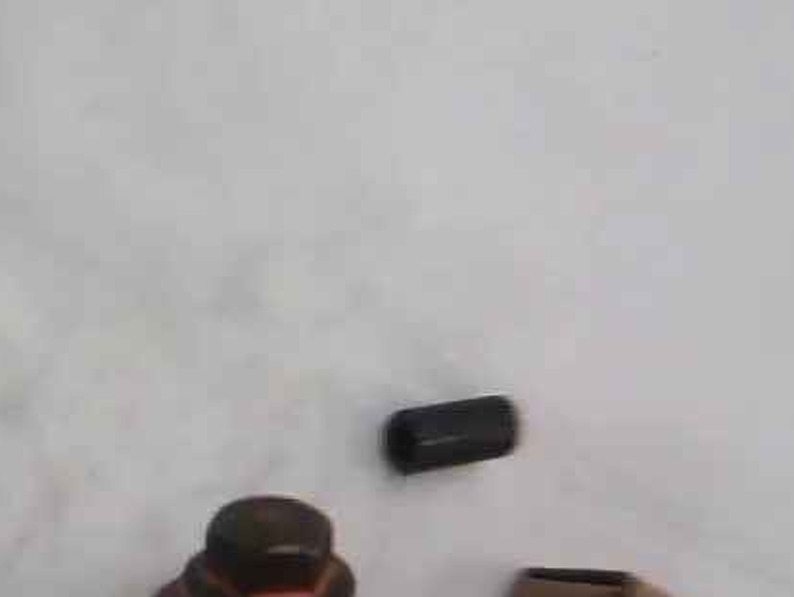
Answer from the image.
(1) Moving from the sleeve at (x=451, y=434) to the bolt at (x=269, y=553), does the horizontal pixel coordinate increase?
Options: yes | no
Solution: no
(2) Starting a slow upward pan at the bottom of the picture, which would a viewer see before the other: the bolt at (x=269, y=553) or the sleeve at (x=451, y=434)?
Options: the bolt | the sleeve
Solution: the bolt
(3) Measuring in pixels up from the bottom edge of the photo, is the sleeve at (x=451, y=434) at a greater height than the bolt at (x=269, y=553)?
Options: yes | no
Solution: yes
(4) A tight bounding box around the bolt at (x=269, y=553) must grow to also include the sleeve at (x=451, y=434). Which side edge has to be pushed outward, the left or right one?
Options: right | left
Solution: right
